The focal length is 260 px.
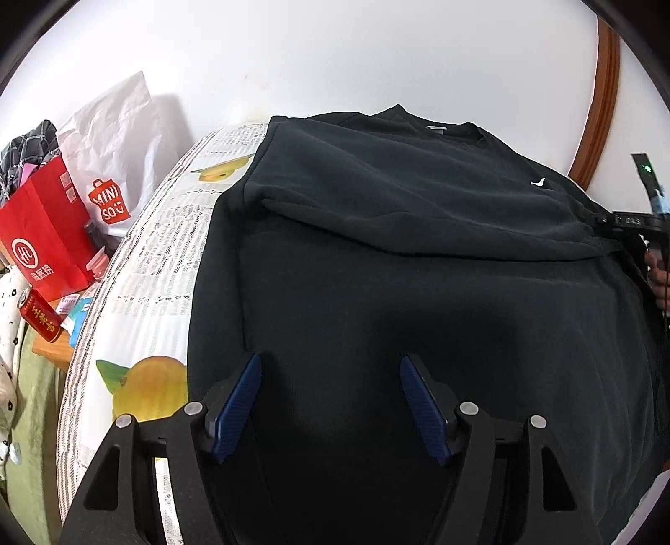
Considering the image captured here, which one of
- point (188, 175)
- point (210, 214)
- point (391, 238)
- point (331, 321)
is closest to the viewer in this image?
point (331, 321)

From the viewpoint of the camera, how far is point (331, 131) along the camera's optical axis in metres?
0.261

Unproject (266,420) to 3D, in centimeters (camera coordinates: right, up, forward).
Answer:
(-2.8, -5.6, 10.2)

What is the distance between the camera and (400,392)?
10.9 centimetres

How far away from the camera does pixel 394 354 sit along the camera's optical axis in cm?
12.0

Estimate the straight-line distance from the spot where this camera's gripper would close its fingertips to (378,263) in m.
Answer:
0.064

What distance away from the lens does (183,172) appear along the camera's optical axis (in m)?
0.252

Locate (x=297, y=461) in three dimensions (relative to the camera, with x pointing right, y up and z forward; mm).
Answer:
(-13, -71, 92)

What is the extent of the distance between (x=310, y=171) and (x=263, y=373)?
16.4 cm

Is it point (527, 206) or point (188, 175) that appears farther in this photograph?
point (188, 175)

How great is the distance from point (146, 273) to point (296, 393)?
0.470ft

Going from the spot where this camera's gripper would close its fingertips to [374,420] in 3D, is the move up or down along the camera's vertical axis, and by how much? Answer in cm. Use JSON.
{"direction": "down", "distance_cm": 2.1}

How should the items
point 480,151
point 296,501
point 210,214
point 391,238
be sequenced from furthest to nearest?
point 480,151 > point 210,214 > point 391,238 > point 296,501

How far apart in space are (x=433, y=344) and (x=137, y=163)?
495 mm

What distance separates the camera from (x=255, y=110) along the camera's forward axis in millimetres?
370

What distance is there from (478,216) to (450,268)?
8.4 centimetres

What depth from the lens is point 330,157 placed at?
202mm

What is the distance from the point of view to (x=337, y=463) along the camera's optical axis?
0.301 ft

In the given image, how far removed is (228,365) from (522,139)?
0.706 m

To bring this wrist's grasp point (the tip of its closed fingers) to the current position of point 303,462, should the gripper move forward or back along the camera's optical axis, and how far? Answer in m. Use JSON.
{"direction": "back", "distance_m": 0.038}

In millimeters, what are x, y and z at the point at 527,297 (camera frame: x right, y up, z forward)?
(131, -3, 134)

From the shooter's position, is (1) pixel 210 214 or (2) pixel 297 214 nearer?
(2) pixel 297 214

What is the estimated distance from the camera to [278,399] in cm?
10.8

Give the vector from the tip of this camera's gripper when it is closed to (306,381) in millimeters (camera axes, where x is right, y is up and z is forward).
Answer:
(-10, -6, -18)

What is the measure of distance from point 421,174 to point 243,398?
24.9 centimetres

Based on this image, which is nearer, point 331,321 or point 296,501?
point 296,501

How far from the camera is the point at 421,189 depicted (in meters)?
0.205
